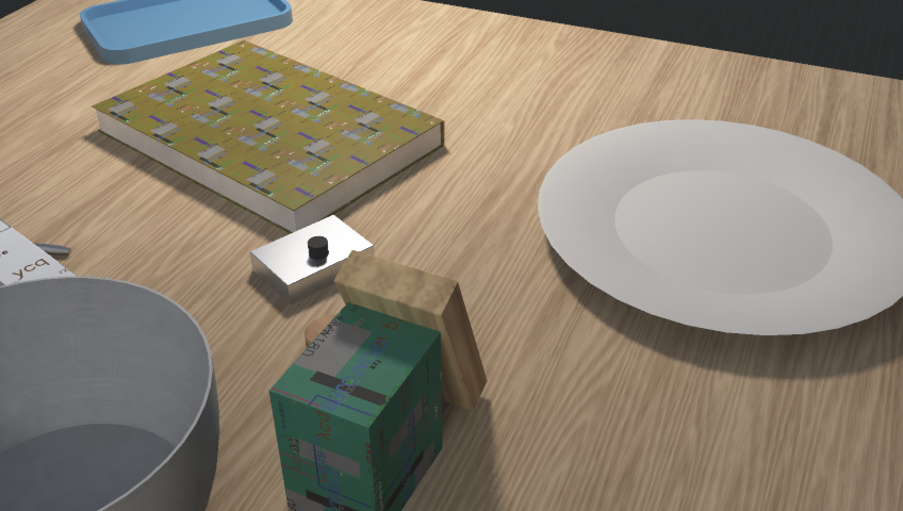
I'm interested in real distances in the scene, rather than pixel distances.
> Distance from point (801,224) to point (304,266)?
About 33.6 centimetres.
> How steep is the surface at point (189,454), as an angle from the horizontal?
About 89°.
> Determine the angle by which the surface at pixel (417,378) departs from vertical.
About 0°.
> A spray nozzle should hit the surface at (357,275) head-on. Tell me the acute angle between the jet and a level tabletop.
About 69°.
